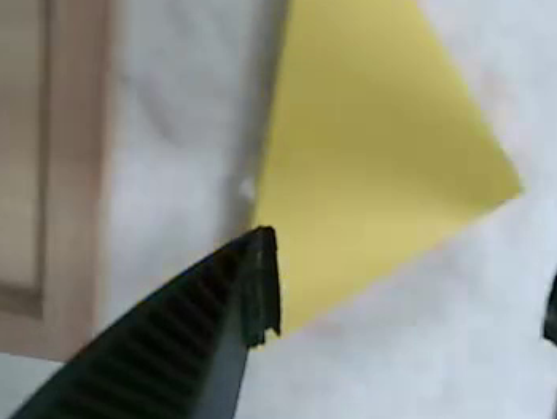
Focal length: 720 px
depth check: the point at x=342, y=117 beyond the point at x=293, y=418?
No
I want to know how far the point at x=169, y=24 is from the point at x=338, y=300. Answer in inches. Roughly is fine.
3in
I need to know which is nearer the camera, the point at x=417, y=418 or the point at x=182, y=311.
The point at x=182, y=311
